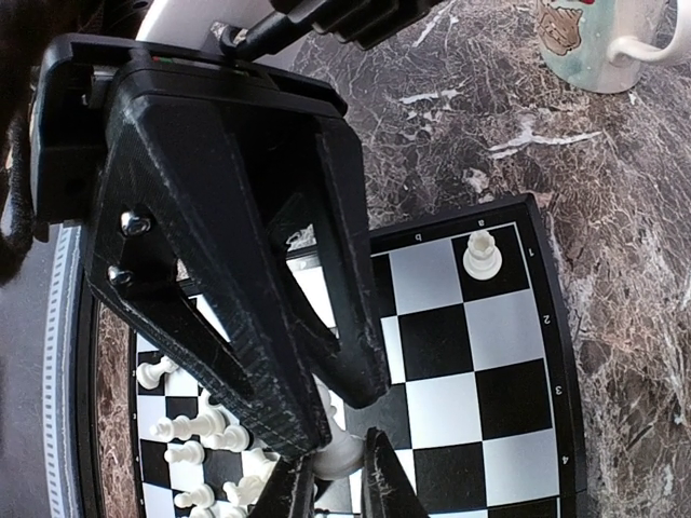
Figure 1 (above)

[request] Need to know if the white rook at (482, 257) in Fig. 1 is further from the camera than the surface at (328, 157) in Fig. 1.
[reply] Yes.
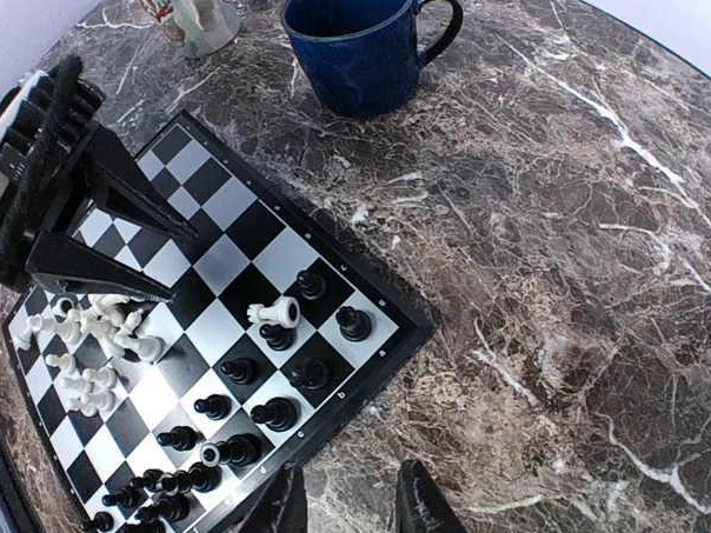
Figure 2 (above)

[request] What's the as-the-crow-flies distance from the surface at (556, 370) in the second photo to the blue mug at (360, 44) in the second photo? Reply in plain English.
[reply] 221 mm or so.
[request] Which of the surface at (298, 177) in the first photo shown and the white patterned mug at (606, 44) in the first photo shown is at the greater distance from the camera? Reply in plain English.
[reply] The white patterned mug at (606, 44) in the first photo shown is further away.
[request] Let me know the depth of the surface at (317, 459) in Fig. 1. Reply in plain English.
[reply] About 77 mm from the camera.
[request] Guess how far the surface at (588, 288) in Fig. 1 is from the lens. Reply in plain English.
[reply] The surface at (588, 288) in Fig. 1 sits about 152 mm away.
